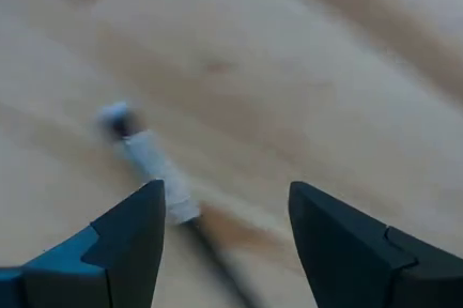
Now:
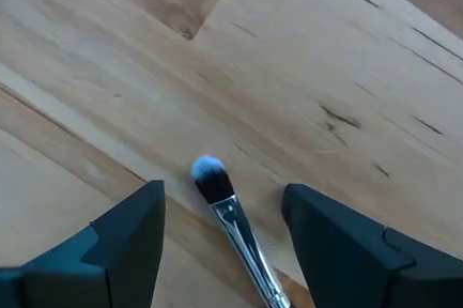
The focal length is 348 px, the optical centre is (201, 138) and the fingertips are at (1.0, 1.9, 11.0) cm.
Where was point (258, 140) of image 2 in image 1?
[154, 85]
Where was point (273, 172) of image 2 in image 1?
[169, 108]
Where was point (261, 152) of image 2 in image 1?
[158, 95]
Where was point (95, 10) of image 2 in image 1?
out of view
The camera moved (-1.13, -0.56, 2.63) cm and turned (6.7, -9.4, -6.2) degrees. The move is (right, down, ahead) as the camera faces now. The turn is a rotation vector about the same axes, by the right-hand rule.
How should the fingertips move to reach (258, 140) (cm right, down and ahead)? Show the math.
Same point in image 1: (154, 85)
Lens distortion: small
Corrected for the turn = (154, 85) rotated by (-6.7, 9.4, 6.2) degrees = (215, 125)
Parallax in x = 215 − 258 = -43 px
Pixels from centre = 215 − 201 = 14 px
Depth = (focal length × move right − pixels from centre × move ahead) / parallax = (348 × (-1.13) − 14 × 2.63) / (-43) = (-393.24 − 36.82) / (-43) = -430.06 / (-43) = 10.0 cm
Right of the camera = (x − centre x) × depth / focal length = (258 − 201) × 10.0 / 348 = 1.6 cm
Down from the camera = (y − centre y) × depth / focal length = (140 − 138) × 10.0 / 348 = 0.1 cm
From the fingertips = (right, down, depth) − fingertips = (1.6, 0.1, 10.0) − (1.0, 1.9, 11.0) = (0.6, -1.8, -1.0) cm
Between the fingers? no
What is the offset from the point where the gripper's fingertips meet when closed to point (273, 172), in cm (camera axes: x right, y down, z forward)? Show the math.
Same point in image 1: (169, 108)
Lens distortion: small
Corrected for the turn = (169, 108) rotated by (-6.7, 9.4, 6.2) degrees = (227, 149)
Parallax in x = 227 − 273 = -46 px
Pixels from centre = 227 − 201 = 26 px
Depth = (focal length × move right − pixels from centre × move ahead) / parallax = (348 × (-1.13) − 26 × 2.63) / (-46) = (-393.24 − 68.38) / (-46) = -461.62 / (-46) = 10.0 cm
Right of the camera = (x − centre x) × depth / focal length = (273 − 201) × 10.0 / 348 = 2.1 cm
Down from the camera = (y − centre y) × depth / focal length = (172 − 138) × 10.0 / 348 = 1.0 cm
From the fingertips = (right, down, depth) − fingertips = (2.1, 1.0, 10.0) − (1.0, 1.9, 11.0) = (1.1, -0.9, -1.0) cm
Between the fingers? maybe
